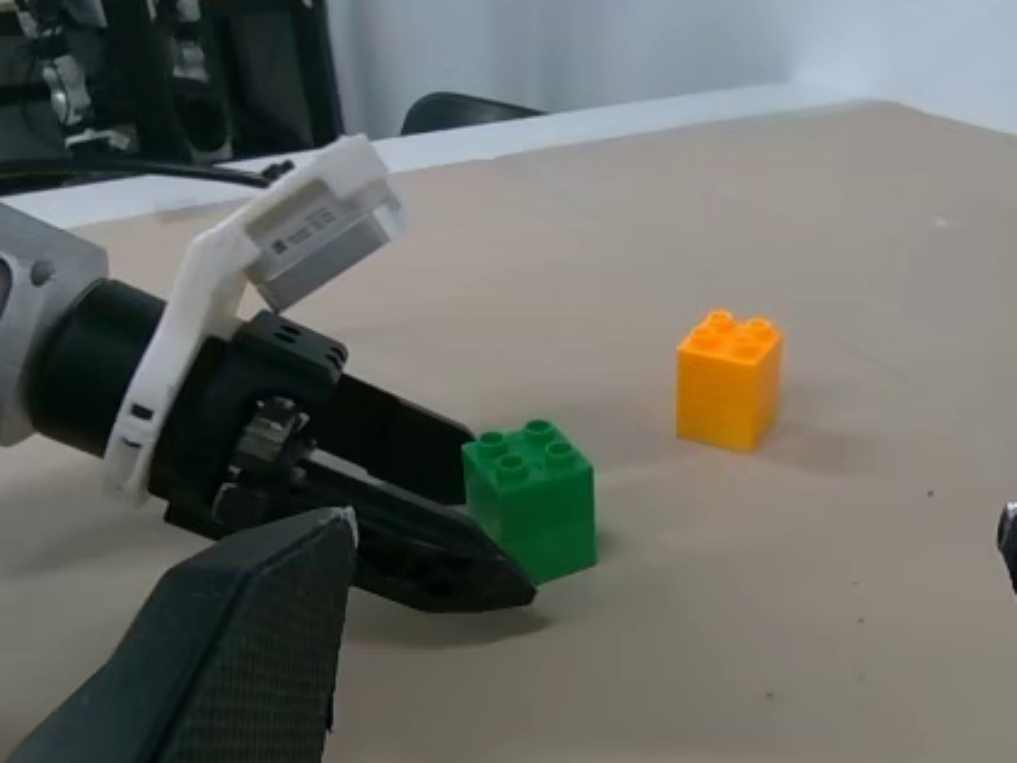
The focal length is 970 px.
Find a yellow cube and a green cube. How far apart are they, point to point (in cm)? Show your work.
Yellow cube: pixel (730, 358), depth ≈ 32.8 cm
Green cube: pixel (527, 476), depth ≈ 26.7 cm
Difference in the image plane ≈ 7.6 cm
Depth difference = 32.8 − 26.7 = 6.1 cm
Distance = √(difference in the image plane² + depth difference²) = √(7.6² + 6.1²) = 9.7 cm
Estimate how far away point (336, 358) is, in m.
0.26
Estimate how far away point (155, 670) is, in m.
0.07
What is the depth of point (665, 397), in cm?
38.1
